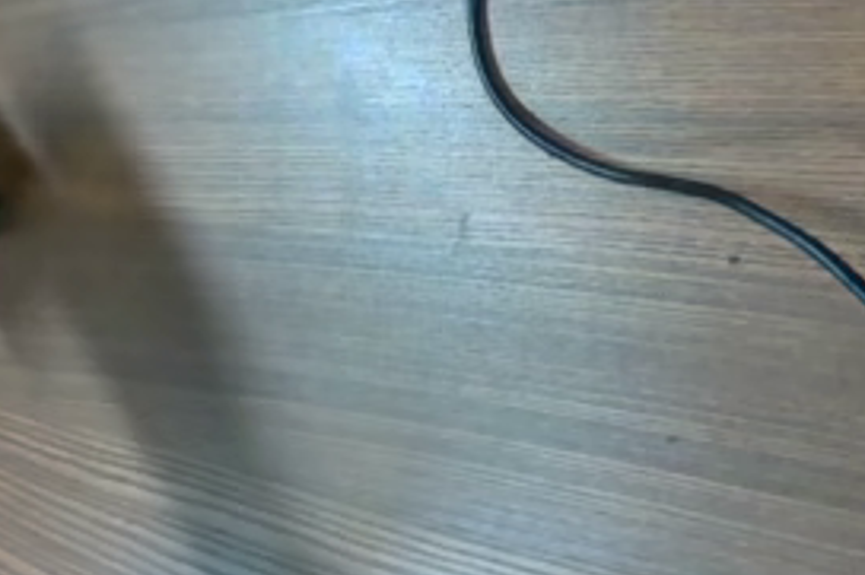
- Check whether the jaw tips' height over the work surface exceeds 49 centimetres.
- nope
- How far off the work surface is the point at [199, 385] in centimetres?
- It's 0.0 centimetres up.
